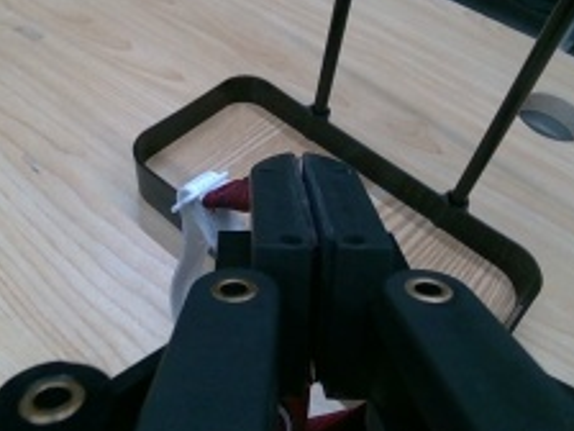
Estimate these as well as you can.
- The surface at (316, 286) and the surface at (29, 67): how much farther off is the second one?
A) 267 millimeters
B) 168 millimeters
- A) 267 millimeters
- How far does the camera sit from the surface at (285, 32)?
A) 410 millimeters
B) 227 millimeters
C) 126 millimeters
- A) 410 millimeters
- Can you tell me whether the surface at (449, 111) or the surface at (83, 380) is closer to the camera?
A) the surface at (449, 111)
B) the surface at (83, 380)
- B) the surface at (83, 380)
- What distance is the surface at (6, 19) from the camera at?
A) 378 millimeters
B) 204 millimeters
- A) 378 millimeters
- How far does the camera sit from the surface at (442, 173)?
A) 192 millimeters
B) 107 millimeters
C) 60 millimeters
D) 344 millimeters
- D) 344 millimeters
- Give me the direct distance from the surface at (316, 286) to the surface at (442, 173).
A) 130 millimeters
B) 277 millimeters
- B) 277 millimeters
